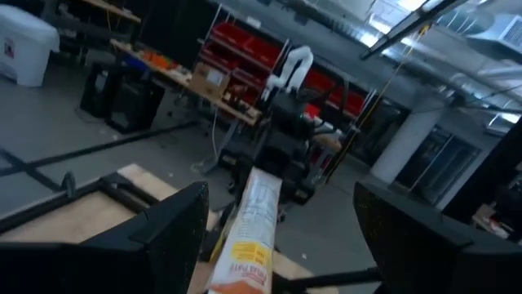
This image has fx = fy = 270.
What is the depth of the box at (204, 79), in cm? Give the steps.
Actual span ≈ 35.4 cm
Edges: (193, 74), (224, 89)
Apparent span = √((224 − 193)² + (89 − 74)²) = 34 px
Depth = focal length × actual span / apparent span = 270 × 35.4 / 34 = 281.1 cm
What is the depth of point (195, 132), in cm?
376.6
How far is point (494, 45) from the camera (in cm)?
288.8
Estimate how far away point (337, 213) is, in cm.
375.4
